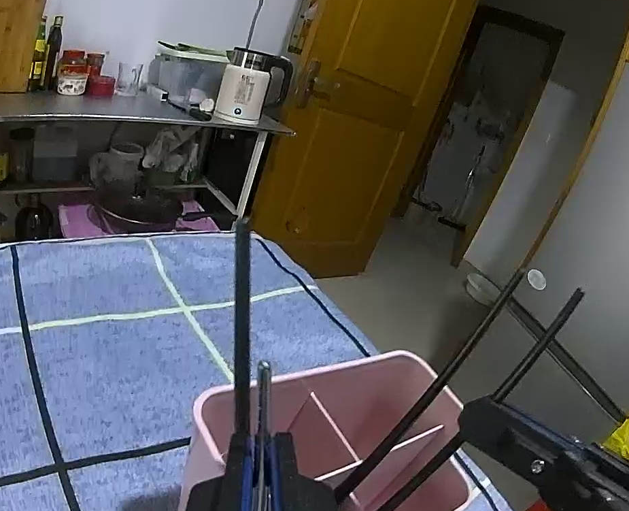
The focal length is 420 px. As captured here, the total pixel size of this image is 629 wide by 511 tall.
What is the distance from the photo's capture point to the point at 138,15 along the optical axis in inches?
48.41

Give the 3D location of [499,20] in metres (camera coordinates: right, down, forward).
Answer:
(1.491, -1.916, 2.707)

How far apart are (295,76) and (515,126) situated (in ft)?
8.96

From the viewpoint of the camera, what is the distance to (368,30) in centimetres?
141.6

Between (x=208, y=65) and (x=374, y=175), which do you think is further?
(x=374, y=175)

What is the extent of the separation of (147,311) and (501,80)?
3.48 m

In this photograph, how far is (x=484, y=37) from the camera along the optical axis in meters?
2.97

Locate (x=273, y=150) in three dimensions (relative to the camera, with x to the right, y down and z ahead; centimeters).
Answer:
(-14.2, -38.5, 149.6)

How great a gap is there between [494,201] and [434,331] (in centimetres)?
130.8

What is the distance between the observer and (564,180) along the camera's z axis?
2405 millimetres

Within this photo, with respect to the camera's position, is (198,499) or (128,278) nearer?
(198,499)

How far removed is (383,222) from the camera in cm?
215.2

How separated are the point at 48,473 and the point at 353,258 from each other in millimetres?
1992

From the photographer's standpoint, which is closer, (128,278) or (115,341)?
(115,341)

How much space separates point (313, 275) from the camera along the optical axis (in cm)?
203.8

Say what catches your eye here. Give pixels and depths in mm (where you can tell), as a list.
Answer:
- thin metal utensil handle (264, 394)
- kettle (243, 84): 1183 mm
- grey fridge (624, 251)
- wooden door (372, 94): 1612 mm
- black chopstick (240, 312)
- pink divided utensil holder (427, 503): 223 mm

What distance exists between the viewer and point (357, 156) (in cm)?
175.4

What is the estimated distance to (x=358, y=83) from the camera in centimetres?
153.4
